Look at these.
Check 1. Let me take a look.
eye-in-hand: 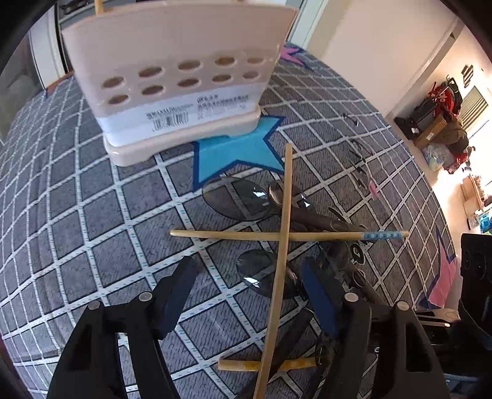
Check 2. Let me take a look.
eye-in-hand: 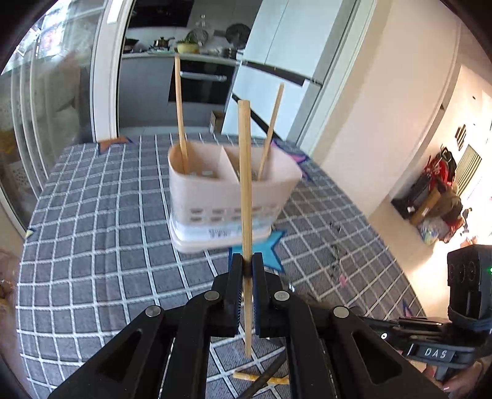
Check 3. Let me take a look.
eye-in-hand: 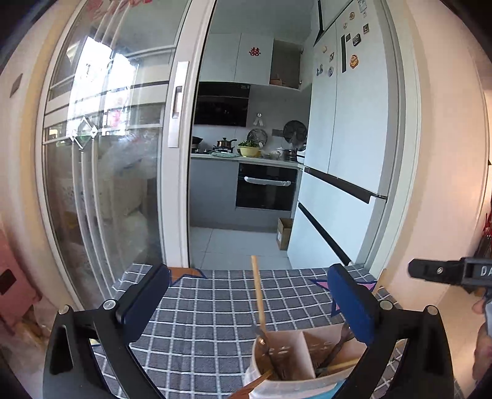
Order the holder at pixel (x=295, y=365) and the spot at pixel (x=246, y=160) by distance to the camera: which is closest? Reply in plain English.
The holder at pixel (x=295, y=365), I think.

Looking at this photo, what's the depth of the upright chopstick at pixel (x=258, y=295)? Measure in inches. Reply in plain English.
I'd say 8.3 in.

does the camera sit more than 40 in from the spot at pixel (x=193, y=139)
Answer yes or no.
Yes.

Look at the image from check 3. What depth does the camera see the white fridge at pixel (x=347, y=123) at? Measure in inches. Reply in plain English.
28.9 in from the camera.

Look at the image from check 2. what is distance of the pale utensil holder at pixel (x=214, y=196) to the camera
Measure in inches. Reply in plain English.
The depth is 7.6 in.

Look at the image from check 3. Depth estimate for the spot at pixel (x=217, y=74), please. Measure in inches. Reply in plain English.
Somewhere near 64.1 in.

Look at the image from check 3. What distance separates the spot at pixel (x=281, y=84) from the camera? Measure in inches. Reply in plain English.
68.3 in.

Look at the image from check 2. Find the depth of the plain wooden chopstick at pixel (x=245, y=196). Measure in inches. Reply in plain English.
Looks like 4.0 in.

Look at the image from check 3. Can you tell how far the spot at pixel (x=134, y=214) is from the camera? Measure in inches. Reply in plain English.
It's roughly 20.5 in from the lens.

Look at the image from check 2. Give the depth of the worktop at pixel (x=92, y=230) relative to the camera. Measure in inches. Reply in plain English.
It's 8.8 in away.

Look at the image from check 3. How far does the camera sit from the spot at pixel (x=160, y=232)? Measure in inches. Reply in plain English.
The depth is 19.4 in.

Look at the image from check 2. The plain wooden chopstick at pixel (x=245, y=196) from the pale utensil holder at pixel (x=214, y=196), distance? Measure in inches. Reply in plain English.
Straight line: 3.9 in.

